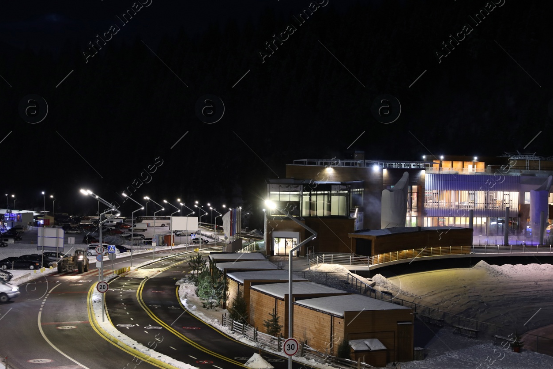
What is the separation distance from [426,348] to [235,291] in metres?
12.4

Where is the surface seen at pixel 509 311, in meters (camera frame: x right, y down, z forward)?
(18.74, 10.24, 48.51)

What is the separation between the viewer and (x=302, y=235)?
61072 millimetres

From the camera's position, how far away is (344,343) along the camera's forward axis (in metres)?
27.0

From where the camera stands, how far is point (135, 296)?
146 feet

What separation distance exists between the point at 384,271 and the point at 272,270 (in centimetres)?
1731

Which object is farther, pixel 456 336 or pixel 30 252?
pixel 30 252

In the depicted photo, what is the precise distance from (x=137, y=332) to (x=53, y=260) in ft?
116

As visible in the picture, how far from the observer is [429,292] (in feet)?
177

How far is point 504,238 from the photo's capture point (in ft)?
231

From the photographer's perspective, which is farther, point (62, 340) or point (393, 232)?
point (393, 232)

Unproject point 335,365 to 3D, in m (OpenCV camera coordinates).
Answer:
(2.59, 7.97, 26.72)

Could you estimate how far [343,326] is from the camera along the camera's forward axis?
2739 cm

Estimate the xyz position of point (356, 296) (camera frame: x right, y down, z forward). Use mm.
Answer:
(4221, 5867, 31911)

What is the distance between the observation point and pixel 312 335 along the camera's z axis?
2961 cm

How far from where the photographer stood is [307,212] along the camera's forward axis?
212ft

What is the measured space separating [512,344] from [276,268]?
56.1 ft

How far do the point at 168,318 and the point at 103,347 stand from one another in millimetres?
8300

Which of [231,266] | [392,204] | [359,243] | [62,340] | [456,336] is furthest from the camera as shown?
[392,204]

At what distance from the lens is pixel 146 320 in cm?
3579

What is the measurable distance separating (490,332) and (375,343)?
56.8ft

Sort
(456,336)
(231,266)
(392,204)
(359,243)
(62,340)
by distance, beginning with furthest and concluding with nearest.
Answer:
1. (392,204)
2. (359,243)
3. (231,266)
4. (456,336)
5. (62,340)

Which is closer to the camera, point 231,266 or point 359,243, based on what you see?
point 231,266
